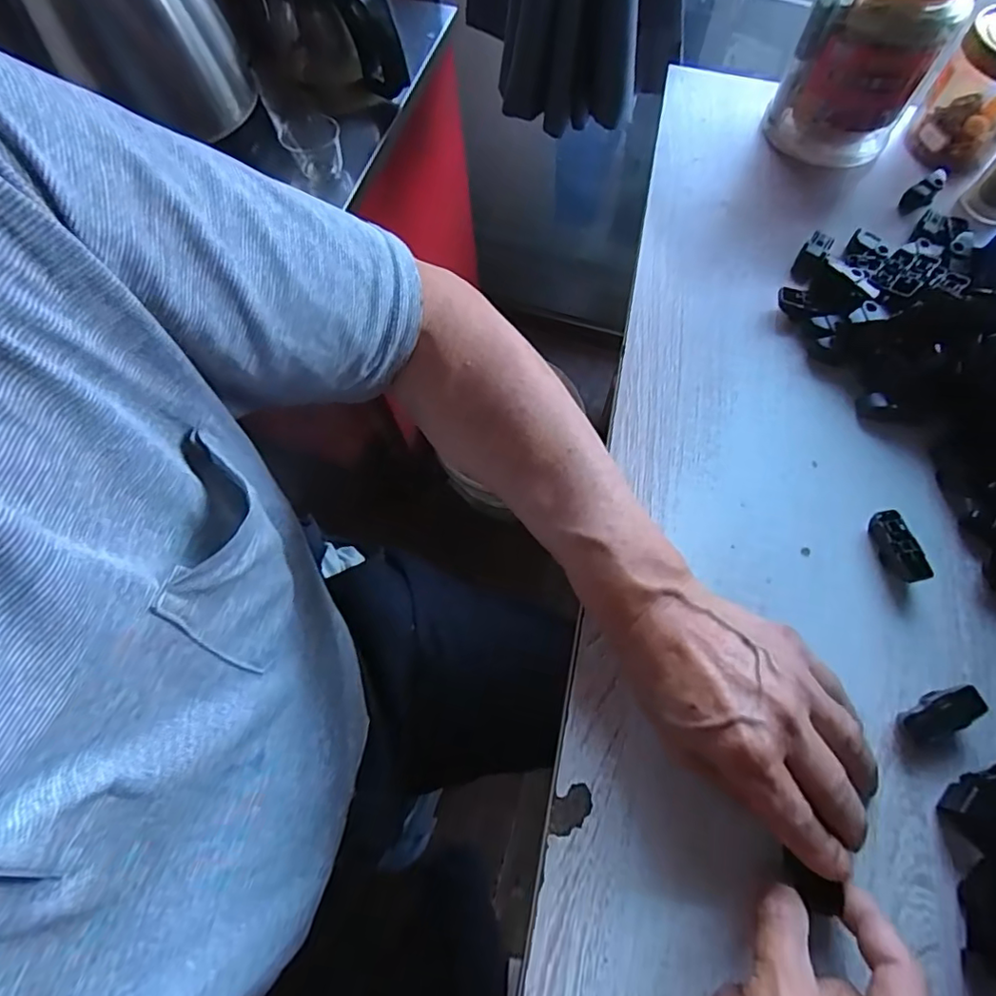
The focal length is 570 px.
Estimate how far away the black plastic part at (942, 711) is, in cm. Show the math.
Opposite edges: (904, 735), (979, 692)
Actual size ~ 4.9 cm
Size in pixels = sqrt((979 - 904)**2 + (735 - 692)**2) = 86 px
Depth = focal length * actual size / size in pixels = 570 * 4.9 / 86 = 32.5 cm
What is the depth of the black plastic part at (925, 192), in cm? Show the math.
Opposite edges: (897, 212), (948, 176)
Actual size ~ 5.7 cm
Size in pixels = sqrt((948 - 897)**2 + (212 - 176)**2) = 62 px
Depth = focal length * actual size / size in pixels = 570 * 5.7 / 62 = 52.4 cm
